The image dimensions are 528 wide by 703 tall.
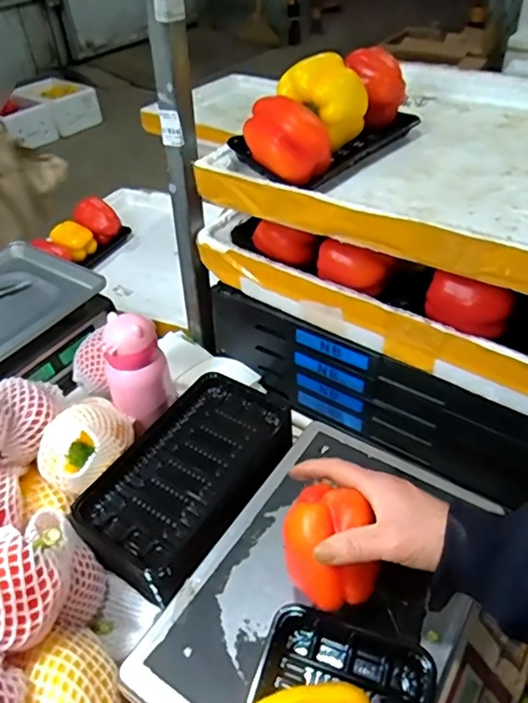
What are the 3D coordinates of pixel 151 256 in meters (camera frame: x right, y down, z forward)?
(-0.250, -0.212, 1.234)

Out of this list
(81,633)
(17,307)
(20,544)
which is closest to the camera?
(20,544)

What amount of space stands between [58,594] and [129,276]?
79.3cm

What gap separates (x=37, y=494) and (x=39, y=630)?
0.18m

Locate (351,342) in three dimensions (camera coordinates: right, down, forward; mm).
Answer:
(102, -11, 647)

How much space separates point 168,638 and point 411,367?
0.36 metres

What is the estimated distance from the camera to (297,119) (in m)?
0.59

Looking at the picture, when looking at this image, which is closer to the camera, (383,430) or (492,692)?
(492,692)

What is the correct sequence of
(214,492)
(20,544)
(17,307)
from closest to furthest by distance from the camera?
1. (20,544)
2. (214,492)
3. (17,307)

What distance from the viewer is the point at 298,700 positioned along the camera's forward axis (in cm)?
37.7

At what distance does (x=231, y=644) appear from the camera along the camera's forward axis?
47.3cm

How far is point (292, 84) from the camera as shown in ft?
2.09

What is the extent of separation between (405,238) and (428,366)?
149mm

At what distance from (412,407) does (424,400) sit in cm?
2.3

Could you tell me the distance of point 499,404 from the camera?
22.25 inches

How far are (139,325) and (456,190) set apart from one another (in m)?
0.39

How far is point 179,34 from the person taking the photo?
0.58 metres

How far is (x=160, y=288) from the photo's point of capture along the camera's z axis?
1129 mm

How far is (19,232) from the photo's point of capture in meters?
1.64

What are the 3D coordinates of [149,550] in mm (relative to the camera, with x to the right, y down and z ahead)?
(-113, 197, 551)

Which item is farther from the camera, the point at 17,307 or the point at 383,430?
the point at 17,307

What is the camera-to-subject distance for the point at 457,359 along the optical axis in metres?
0.56
